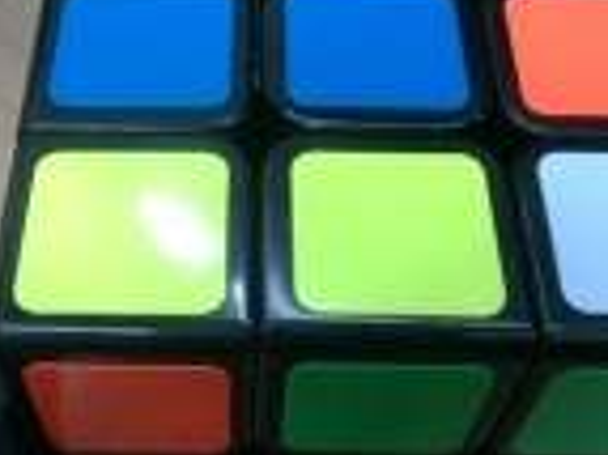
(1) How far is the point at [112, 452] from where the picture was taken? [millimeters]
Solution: about 66mm
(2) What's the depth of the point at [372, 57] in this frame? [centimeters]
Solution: about 6.8cm
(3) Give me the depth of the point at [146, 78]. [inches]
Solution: about 2.6in
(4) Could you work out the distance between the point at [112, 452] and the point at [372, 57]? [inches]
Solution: about 1.4in
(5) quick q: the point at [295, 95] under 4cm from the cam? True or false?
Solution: false
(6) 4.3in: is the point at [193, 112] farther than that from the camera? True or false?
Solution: false
